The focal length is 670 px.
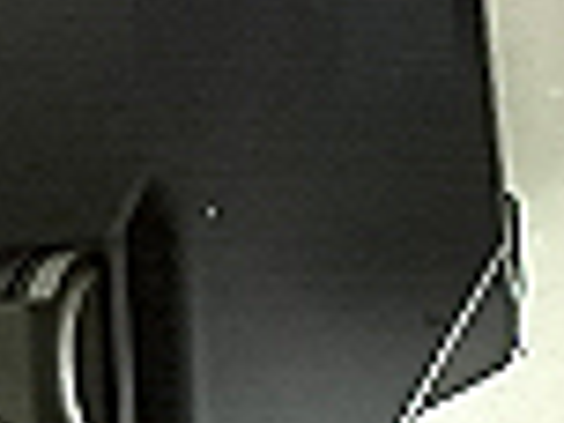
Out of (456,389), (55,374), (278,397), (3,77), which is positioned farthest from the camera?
(3,77)

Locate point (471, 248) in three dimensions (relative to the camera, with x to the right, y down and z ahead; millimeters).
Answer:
(111, 22, 399)

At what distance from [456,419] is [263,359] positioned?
35.0cm

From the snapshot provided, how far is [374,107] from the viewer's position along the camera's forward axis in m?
0.421

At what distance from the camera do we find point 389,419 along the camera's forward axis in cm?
37.9

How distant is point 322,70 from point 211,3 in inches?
3.44

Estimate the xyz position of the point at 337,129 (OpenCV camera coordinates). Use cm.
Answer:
(3.4, -5.0, 42.1)

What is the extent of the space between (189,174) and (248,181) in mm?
38

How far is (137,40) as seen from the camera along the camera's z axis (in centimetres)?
45.1

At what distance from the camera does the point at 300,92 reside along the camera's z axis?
428 mm

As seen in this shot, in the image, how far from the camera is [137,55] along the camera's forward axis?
44.9cm

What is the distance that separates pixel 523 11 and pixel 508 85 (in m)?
0.075

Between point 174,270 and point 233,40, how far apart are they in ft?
0.503

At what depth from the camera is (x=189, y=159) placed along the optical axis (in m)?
0.426

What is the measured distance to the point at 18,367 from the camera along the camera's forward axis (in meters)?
0.316

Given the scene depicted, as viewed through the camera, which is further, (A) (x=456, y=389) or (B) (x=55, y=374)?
(A) (x=456, y=389)

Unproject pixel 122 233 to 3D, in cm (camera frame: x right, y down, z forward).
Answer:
(-9.3, 1.3, 38.7)

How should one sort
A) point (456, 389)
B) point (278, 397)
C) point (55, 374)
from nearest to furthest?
1. point (55, 374)
2. point (278, 397)
3. point (456, 389)

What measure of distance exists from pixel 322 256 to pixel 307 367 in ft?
0.221

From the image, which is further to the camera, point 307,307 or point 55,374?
point 307,307

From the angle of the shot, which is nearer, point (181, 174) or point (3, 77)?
point (181, 174)

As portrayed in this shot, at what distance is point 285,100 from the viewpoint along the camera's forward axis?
0.428m

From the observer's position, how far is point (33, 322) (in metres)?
0.326
